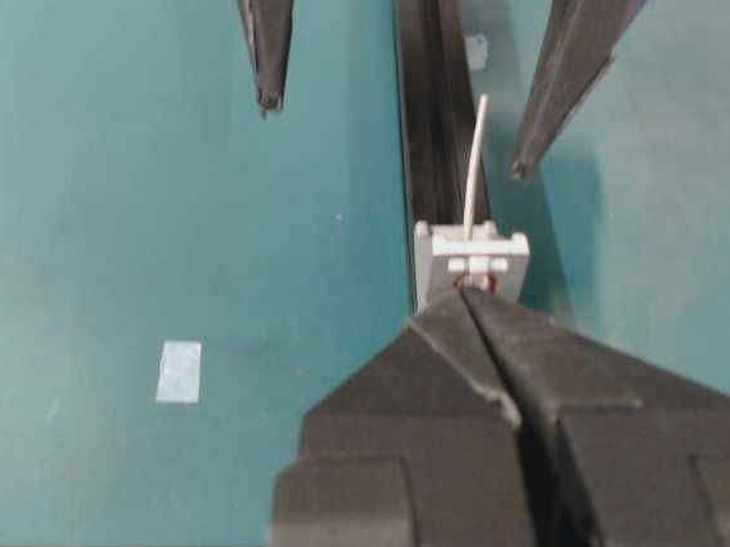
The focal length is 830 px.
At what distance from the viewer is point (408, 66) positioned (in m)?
0.240

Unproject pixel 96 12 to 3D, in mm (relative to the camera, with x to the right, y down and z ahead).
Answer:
(-101, -98, 312)

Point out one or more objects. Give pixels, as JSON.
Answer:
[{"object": "wire", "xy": [475, 160]}]

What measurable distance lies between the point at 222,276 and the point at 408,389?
0.149m

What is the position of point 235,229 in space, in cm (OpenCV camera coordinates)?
(-3.9, -1.3, 24.8)

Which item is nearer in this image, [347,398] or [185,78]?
[347,398]

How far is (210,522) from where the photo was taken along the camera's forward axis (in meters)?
0.193

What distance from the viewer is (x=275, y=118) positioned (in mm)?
278

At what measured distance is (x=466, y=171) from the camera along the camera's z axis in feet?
0.700

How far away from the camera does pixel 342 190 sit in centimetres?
25.8

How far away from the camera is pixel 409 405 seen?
8.9cm

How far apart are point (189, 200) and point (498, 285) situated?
4.70 inches

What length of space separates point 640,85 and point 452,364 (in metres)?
0.220

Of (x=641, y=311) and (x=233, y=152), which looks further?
(x=233, y=152)

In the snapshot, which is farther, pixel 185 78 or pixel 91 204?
pixel 185 78

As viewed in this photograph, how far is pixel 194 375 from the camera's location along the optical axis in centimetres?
21.7

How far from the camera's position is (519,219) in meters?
0.253

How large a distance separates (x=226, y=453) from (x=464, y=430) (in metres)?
0.132
